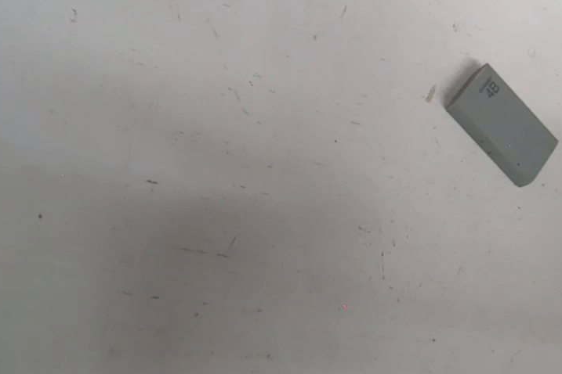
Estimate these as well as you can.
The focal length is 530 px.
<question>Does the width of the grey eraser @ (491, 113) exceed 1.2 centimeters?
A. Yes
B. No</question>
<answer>A</answer>
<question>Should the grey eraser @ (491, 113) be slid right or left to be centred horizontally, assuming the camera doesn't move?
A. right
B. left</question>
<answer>B</answer>
